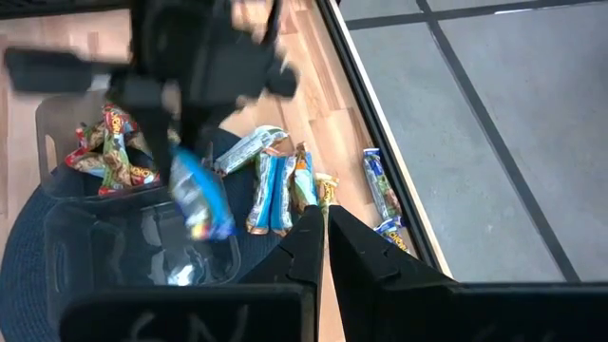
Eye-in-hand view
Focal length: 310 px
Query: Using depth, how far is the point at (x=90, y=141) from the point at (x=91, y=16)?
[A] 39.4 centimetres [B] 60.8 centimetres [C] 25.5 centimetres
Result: [C] 25.5 centimetres
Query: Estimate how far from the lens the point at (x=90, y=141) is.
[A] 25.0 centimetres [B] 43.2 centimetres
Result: [B] 43.2 centimetres
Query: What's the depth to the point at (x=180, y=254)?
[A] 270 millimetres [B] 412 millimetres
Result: [B] 412 millimetres
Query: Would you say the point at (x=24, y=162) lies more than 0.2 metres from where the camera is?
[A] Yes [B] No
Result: [A] Yes
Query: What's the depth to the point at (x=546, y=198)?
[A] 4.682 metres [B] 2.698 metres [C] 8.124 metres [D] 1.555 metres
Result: [D] 1.555 metres
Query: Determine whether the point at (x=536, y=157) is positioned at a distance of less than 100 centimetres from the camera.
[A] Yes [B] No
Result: [B] No
